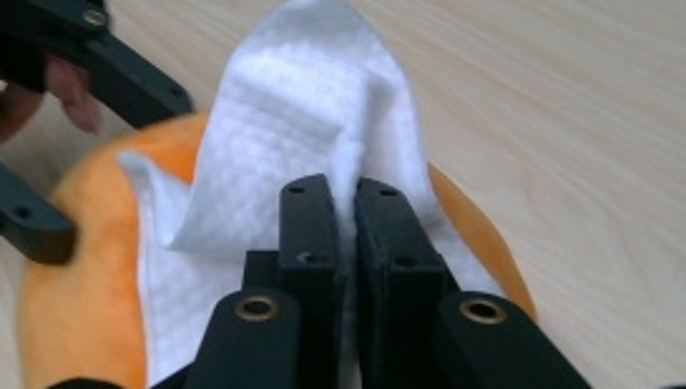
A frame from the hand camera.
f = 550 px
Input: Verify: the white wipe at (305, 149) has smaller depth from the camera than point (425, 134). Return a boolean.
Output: True
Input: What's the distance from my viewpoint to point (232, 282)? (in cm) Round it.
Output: 10
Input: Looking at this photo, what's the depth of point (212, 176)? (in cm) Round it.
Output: 10
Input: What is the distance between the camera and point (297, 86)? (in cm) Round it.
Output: 12
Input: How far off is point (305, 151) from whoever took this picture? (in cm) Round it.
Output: 12
